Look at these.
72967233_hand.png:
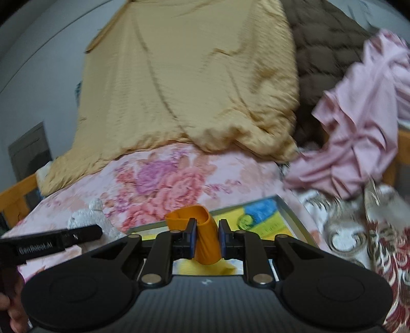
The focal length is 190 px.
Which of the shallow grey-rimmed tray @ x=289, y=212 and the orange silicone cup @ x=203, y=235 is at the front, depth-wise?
The orange silicone cup is nearer.
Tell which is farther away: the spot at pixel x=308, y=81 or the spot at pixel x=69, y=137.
The more distant is the spot at pixel x=69, y=137.
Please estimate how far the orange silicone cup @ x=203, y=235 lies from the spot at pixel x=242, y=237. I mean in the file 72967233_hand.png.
Around 4.1 centimetres.
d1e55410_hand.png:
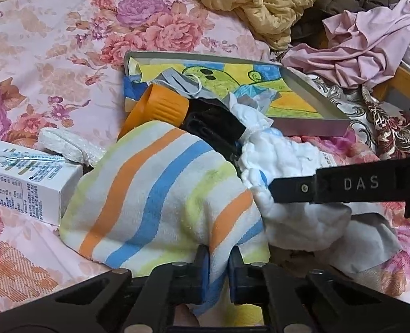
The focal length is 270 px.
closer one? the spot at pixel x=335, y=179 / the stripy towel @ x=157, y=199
the spot at pixel x=335, y=179
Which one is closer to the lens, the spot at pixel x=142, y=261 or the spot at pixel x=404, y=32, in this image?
Pretty sure it's the spot at pixel x=142, y=261.
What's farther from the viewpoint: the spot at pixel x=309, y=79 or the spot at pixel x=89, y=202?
The spot at pixel x=309, y=79 is the more distant one.
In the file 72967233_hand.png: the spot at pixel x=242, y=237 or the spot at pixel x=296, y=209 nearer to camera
Closer: the spot at pixel x=242, y=237
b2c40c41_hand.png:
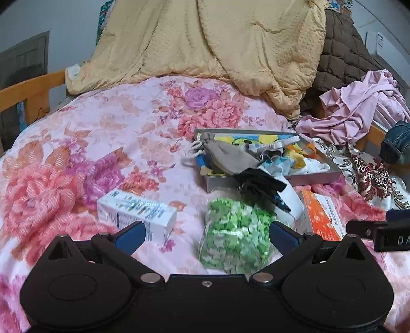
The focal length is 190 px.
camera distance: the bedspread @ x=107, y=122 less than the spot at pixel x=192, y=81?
yes
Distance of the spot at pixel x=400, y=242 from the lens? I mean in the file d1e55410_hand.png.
Depth: 24.4 centimetres.
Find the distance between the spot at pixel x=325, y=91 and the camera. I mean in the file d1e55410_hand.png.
55.8 centimetres or so.
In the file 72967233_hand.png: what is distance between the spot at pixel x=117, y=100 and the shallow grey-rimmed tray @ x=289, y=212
Just about 81.2 centimetres.
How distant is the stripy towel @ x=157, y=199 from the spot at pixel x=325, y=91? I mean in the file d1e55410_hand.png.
It comes to 53.5 centimetres.
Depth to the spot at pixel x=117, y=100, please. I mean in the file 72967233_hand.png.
Approximately 74.1 centimetres.
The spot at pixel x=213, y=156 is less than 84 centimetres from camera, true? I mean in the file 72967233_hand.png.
yes
